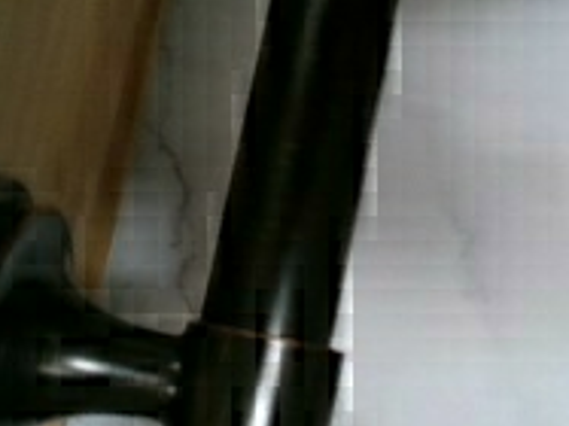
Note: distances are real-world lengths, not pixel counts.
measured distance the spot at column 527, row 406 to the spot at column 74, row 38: 134 mm.
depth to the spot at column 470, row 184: 232 mm.
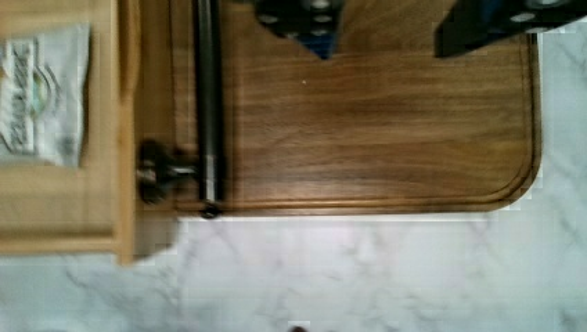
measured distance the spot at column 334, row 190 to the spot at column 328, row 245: 54 mm.
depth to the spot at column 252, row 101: 404 mm.
